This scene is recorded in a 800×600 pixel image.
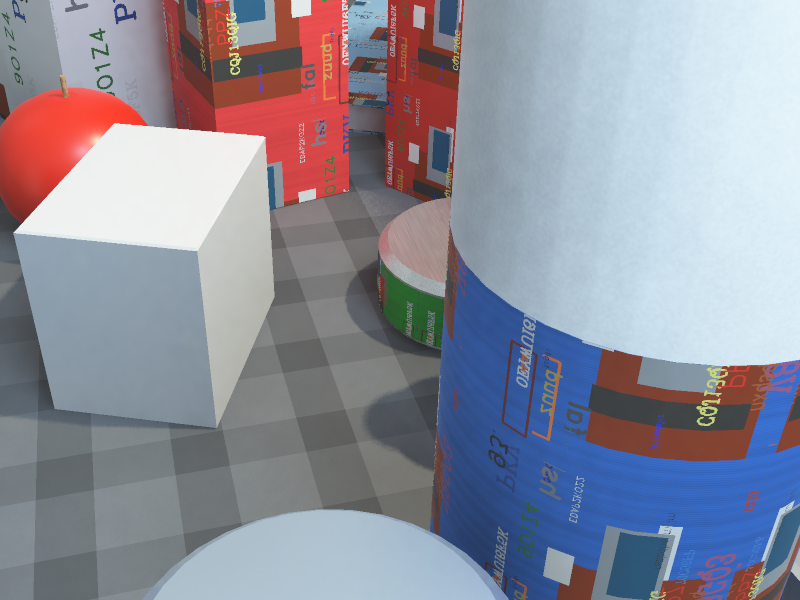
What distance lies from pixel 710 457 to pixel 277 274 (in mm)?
312

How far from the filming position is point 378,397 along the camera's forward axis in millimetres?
390

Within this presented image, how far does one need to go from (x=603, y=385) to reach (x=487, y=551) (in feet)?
0.196

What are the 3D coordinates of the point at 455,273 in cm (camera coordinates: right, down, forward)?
(1.1, -0.5, 19.3)

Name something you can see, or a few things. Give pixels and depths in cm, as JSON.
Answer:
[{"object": "box", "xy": [151, 273], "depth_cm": 33.4}]

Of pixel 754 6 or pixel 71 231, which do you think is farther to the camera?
pixel 71 231

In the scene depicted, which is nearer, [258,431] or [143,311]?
[143,311]

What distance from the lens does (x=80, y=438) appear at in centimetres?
36.6

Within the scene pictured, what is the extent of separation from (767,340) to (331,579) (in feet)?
0.288

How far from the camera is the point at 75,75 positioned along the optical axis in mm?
515

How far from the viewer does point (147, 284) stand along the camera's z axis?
0.337 metres

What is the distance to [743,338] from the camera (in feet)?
0.520

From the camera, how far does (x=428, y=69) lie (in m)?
0.481

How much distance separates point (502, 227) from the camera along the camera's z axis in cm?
16.9

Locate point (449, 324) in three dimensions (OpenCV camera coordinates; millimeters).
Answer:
(10, 5, 202)

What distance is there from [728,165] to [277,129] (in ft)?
1.213

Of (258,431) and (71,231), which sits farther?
(258,431)

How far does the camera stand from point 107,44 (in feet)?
1.707
